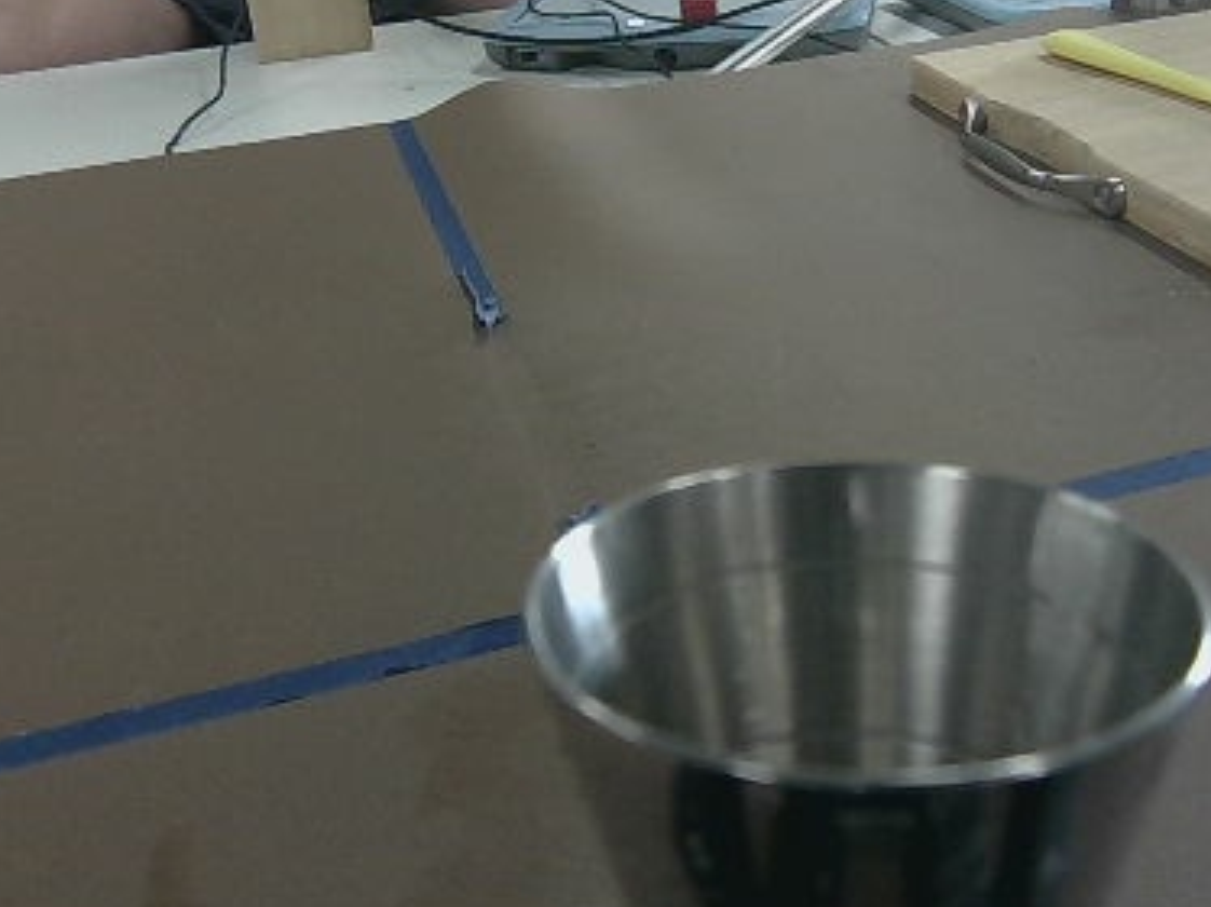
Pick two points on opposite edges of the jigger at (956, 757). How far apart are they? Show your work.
True size ≈ 7.2 cm
Opposite edges: (568, 757), (1167, 757)
Size in pixels = 1167 − 568 = 599 px
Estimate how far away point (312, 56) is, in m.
1.239
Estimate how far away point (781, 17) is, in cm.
110.4
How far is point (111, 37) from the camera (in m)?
1.352
